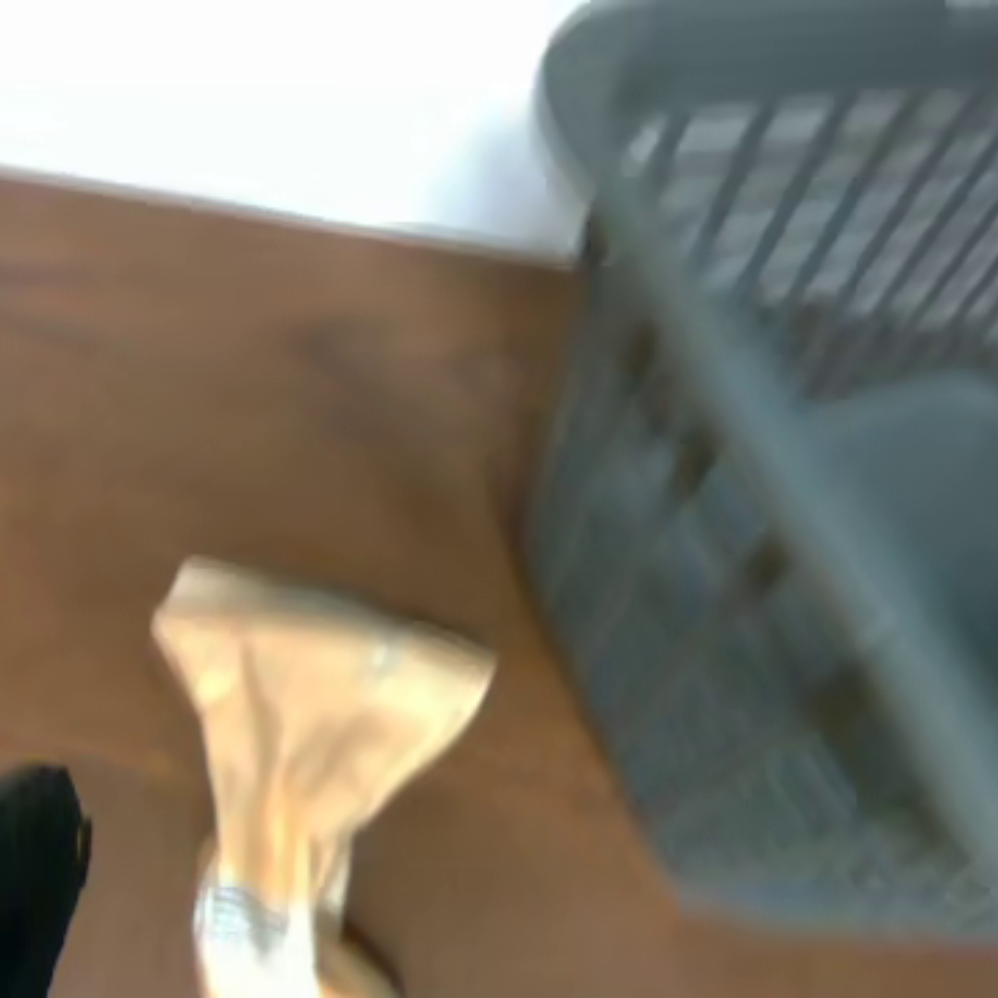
How far are the fingers' ends from the tan packet @ (331, 688)?
12 in
